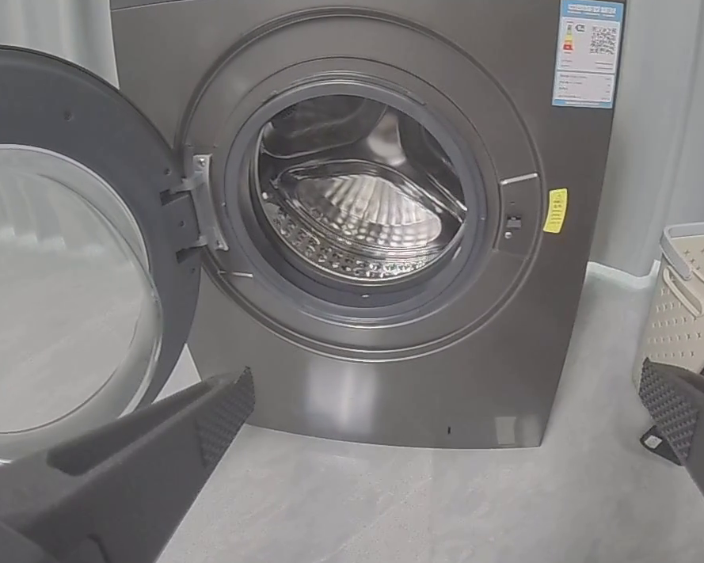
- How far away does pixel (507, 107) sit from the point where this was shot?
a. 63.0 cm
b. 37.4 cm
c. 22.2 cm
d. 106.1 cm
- b. 37.4 cm
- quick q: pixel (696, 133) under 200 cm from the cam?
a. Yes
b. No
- a. Yes
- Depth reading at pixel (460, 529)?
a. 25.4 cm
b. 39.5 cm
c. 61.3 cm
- c. 61.3 cm
